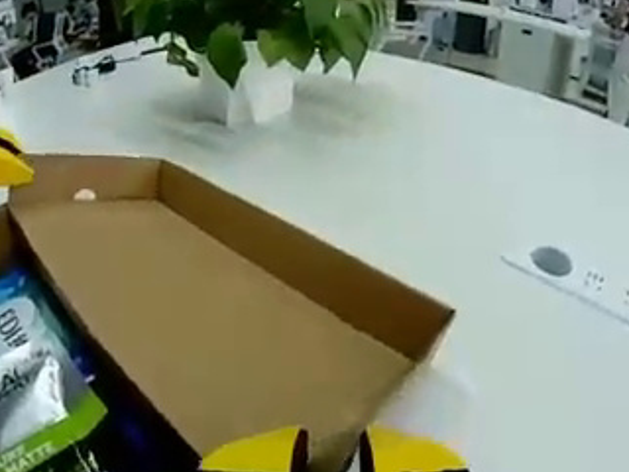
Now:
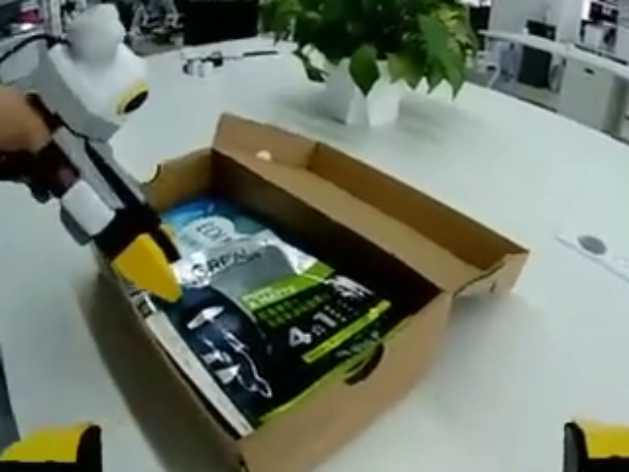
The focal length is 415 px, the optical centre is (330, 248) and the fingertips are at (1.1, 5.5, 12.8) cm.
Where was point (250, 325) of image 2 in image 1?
out of view
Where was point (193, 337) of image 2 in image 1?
out of view
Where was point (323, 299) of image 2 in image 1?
out of view
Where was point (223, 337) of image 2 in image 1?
out of view
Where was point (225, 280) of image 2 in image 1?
out of view
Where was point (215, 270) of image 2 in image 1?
out of view
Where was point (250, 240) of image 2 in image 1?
[28, 350]
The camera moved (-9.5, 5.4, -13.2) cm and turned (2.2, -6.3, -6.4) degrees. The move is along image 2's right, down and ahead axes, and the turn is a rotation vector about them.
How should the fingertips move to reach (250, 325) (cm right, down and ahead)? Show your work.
In image 1: out of view, so can't triangulate
Estimated depth ≈ 24.6 cm
Right of the camera ≈ -4.9 cm
Down from the camera ≈ 4.7 cm
Offset = (right, down, depth) - fingertips = (-4.9, 4.7, 24.6) - (1.1, 5.5, 12.8) = (-6.0, -0.8, 11.8) cm
Between the fingers? no
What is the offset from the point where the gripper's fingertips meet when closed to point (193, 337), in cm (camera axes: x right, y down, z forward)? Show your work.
In image 1: out of view, so can't triangulate
Estimated depth ≈ 23.8 cm
Right of the camera ≈ -8.3 cm
Down from the camera ≈ 5.4 cm
Offset = (right, down, depth) - fingertips = (-8.3, 5.4, 23.8) - (1.1, 5.5, 12.8) = (-9.4, -0.1, 11.0) cm
Between the fingers? no
